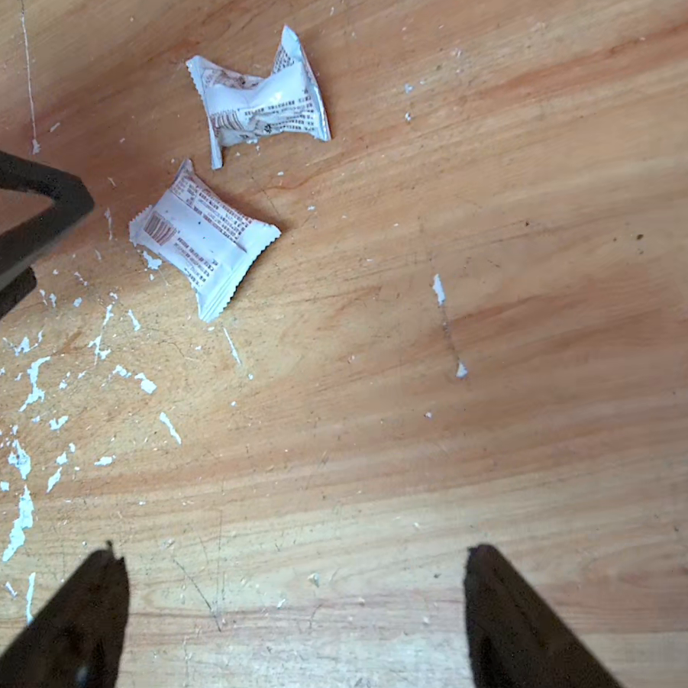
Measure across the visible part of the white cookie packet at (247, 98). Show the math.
Real size ≈ 5.7 cm
Edges: (205, 109), (316, 81)
Apparent size = √((316 − 205)² + (109 − 81)²) = 114 px
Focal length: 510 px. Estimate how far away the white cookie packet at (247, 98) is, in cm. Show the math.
Distance from the camera = focal length × real size / apparent size = 510 × 5.7 / 114 = 25.5 cm
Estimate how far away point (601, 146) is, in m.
0.21
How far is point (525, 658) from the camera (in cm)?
7.2
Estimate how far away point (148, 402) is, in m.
0.27
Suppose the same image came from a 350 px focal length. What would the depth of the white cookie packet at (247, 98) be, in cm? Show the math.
Distance from the camera = focal length × real size / apparent size = 350 × 5.7 / 114 = 17.5 cm
